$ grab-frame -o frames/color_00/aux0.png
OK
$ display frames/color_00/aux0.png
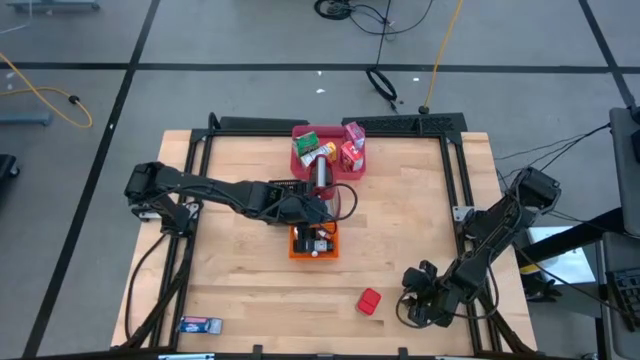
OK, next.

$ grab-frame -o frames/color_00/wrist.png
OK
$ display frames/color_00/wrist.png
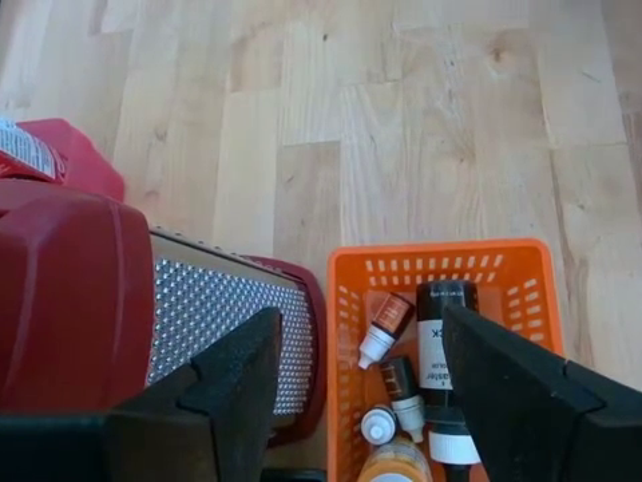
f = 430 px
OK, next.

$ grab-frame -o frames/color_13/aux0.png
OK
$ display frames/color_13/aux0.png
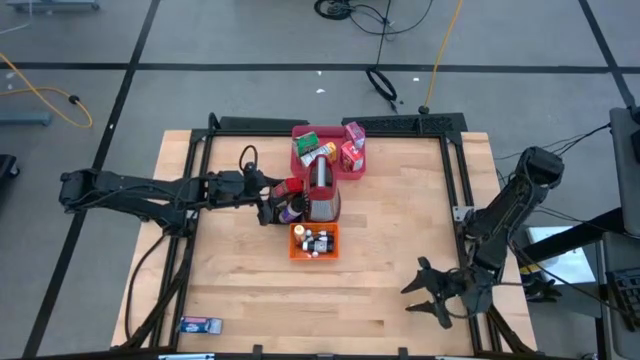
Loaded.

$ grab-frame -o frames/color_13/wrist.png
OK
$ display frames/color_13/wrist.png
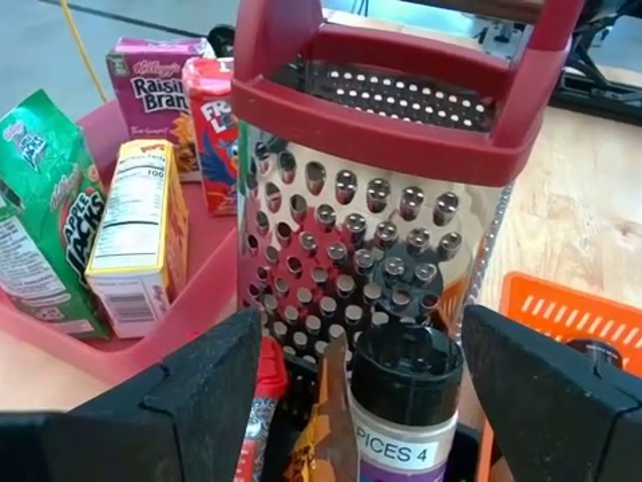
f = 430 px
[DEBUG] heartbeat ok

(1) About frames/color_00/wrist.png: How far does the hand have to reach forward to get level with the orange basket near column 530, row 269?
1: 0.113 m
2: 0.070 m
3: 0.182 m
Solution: 1
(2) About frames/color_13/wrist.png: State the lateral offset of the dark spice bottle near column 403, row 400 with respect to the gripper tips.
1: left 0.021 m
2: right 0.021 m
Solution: 2
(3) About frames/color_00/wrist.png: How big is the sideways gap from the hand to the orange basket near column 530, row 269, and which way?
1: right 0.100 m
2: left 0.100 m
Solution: 1
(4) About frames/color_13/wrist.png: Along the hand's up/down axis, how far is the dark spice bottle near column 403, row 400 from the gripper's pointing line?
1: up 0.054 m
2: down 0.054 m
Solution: 2
